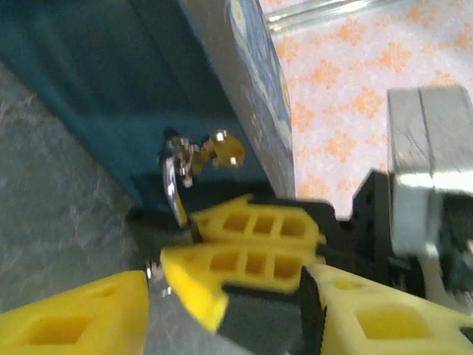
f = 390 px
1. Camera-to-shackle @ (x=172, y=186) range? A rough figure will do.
about 150 millimeters
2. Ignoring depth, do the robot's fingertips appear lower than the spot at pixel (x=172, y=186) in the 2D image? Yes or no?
yes
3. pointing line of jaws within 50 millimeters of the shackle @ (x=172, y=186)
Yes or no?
yes
